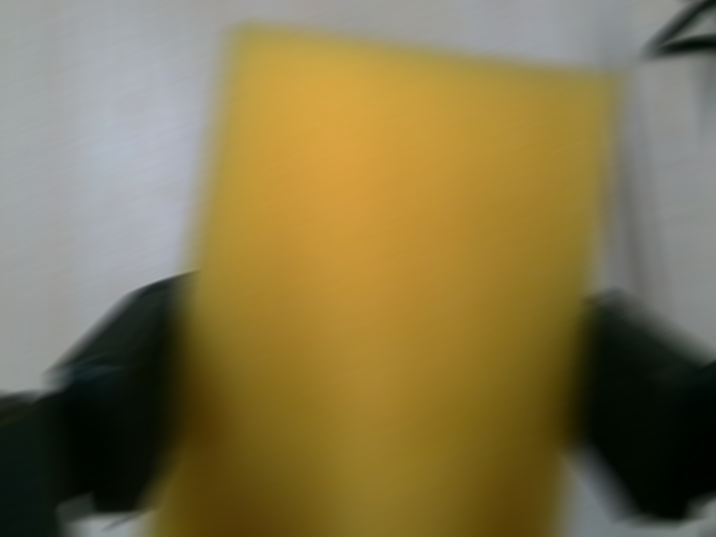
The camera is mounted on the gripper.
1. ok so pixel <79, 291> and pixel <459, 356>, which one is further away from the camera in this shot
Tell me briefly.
That would be pixel <79, 291>.
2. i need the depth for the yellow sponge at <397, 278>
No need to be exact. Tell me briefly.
The yellow sponge at <397, 278> sits about 75 millimeters away.
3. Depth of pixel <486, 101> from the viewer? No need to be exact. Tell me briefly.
Looks like 76 millimeters.
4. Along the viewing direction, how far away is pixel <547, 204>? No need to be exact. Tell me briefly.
The depth is 79 millimeters.
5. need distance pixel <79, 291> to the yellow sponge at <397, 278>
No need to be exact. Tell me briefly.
Roughly 121 millimeters.
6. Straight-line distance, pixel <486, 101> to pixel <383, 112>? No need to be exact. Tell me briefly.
I'd say 16 millimeters.
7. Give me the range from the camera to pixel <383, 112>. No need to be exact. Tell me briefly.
Depth: 74 millimeters.
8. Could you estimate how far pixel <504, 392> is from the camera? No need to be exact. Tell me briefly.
Maybe 79 millimeters.
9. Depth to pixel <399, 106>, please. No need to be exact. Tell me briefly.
75 millimeters, roughly.
